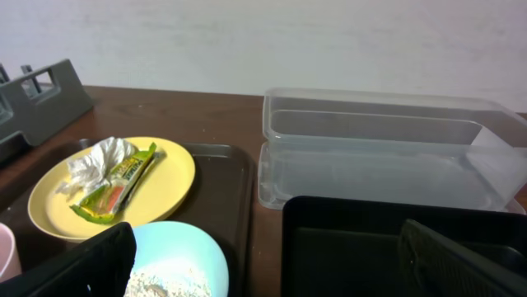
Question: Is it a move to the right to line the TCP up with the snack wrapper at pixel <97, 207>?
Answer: no

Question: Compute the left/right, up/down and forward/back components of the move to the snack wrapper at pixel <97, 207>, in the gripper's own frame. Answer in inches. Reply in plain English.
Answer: It's 7.4 inches left, 4.6 inches down and 6.8 inches forward in the gripper's frame.

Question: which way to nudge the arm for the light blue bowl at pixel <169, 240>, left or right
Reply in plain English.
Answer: From what I can see, left.

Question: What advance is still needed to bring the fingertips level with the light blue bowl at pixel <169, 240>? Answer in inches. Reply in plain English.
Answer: 4.5 inches or so.

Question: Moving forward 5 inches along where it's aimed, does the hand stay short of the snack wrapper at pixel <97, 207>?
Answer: yes

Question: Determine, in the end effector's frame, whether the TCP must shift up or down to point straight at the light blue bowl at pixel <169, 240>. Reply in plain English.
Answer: Move the gripper down.

